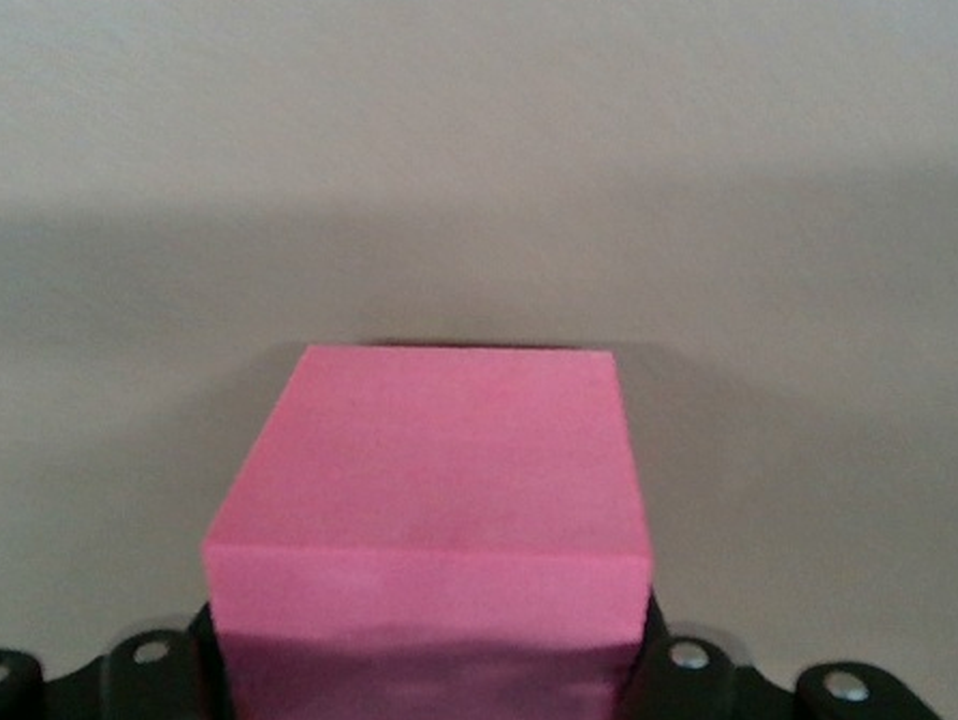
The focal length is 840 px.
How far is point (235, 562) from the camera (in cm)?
10.8
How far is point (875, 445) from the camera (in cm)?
17.6
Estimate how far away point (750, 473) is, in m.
0.179
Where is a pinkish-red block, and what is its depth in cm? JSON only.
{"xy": [430, 555], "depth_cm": 10.7}
